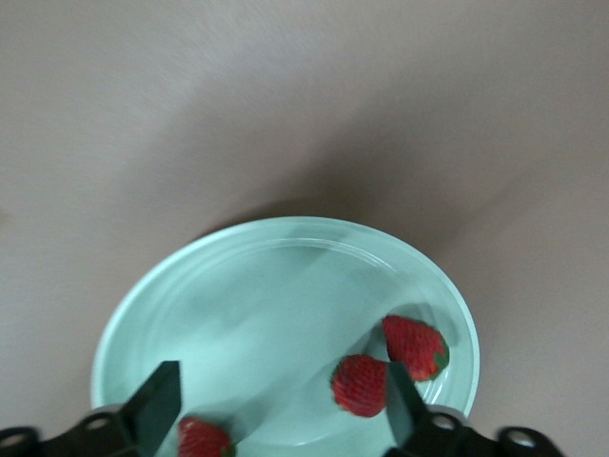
> Check the distance from my fingertips to the red strawberry at pixel (358,376).
[A] 0.043 meters
[B] 0.084 meters
[A]
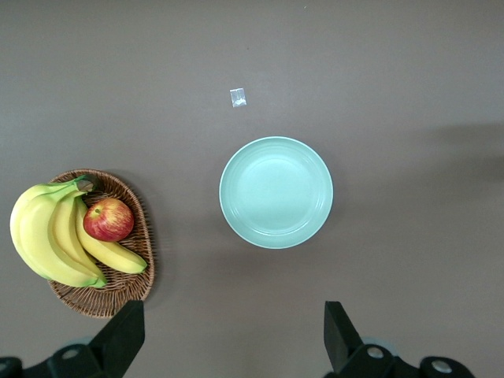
> Check the distance from my fingertips to the small white scrap at pixel (239,100).
[A] 0.174 meters
[B] 0.431 meters
[C] 0.274 meters
[B]
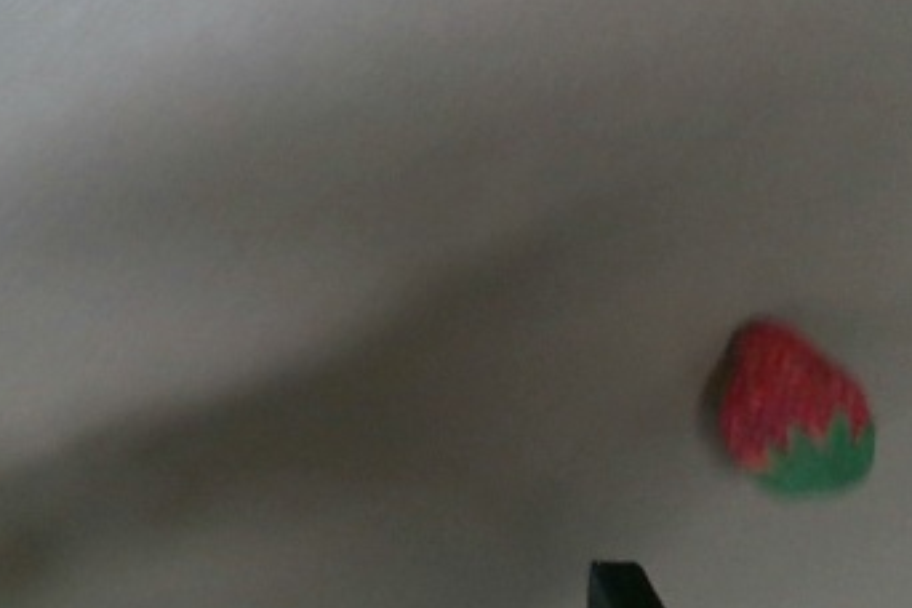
> Check the distance from my fingertips to the red strawberry at pixel (796,414).
[A] 0.119 meters
[B] 0.085 meters
[C] 0.166 meters
[D] 0.234 meters
[A]
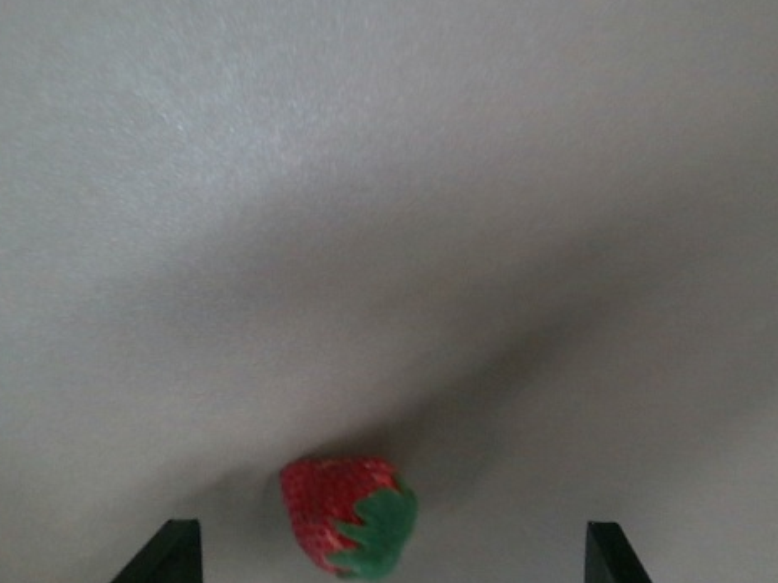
> Check the distance from my fingertips to the strawberry at pixel (351,508).
[A] 0.013 meters
[B] 0.024 meters
[A]
